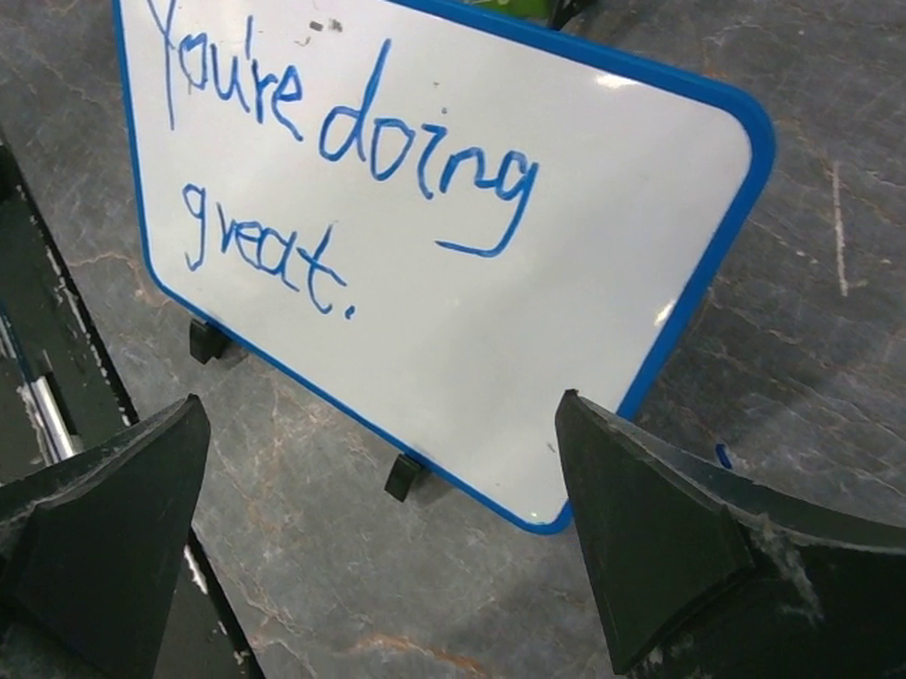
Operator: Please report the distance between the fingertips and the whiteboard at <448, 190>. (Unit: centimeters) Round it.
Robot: I estimate 12 centimeters.
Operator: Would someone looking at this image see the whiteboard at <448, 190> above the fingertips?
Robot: Yes.
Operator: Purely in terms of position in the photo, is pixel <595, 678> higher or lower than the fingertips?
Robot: Pixel <595, 678> is lower in the photo.
